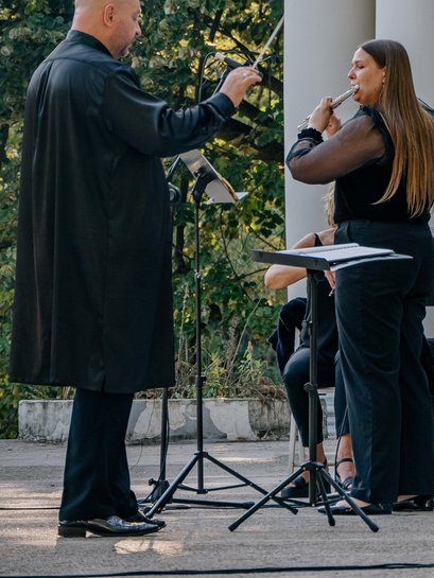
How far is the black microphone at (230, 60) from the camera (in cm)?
1229.7
